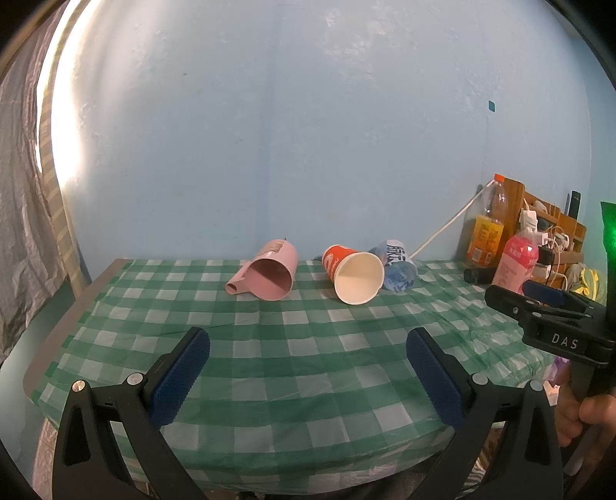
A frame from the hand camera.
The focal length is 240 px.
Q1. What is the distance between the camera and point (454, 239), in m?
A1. 0.561 m.

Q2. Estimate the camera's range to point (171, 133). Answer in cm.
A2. 35.8 cm.

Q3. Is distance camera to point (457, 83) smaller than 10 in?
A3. No.

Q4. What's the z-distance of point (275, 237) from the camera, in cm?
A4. 48.5 cm.

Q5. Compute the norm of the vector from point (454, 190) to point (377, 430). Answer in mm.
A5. 561 mm.

